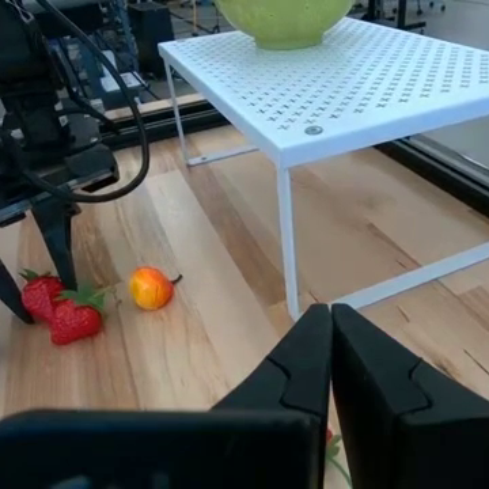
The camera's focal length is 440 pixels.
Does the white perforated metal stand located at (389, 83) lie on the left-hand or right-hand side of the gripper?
right
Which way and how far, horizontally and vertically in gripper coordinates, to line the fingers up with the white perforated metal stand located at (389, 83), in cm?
5.6 to the right, 5.4 up
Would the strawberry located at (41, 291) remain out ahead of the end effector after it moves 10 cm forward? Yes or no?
yes
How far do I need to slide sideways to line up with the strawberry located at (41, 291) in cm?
19.3 to the left
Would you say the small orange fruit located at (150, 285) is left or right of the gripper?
left
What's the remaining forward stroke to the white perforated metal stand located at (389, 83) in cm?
22.6
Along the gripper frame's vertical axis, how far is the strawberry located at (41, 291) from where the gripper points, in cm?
8.8 down
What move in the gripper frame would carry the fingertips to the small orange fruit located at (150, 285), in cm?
11.5 to the left, 8.7 down, 19.8 forward
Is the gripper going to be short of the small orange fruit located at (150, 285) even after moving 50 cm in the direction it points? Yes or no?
no
